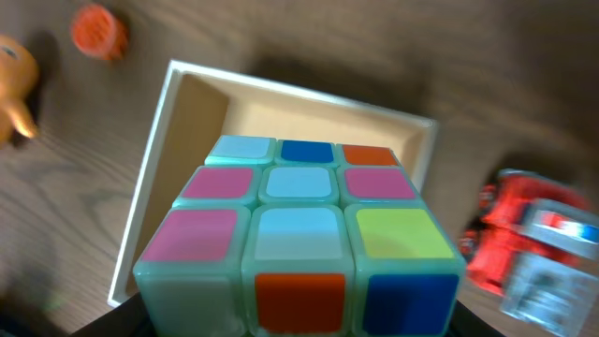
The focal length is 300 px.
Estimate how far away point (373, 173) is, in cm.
8.3
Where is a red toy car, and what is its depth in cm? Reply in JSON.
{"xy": [491, 243], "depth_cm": 22.6}
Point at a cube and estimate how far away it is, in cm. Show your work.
Position in the image: (185, 270)
Edge pixels: (134, 268), (239, 272)
Apparent size = √((239 - 134)² + (272 - 268)²) = 105 px
Physical size ≈ 1.9 cm
Depth = focal length × physical size / apparent size = 300 × 1.9 / 105 = 5.4 cm
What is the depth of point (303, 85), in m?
0.305
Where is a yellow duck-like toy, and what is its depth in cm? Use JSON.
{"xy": [20, 70], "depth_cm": 32.8}
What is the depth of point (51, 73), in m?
0.365
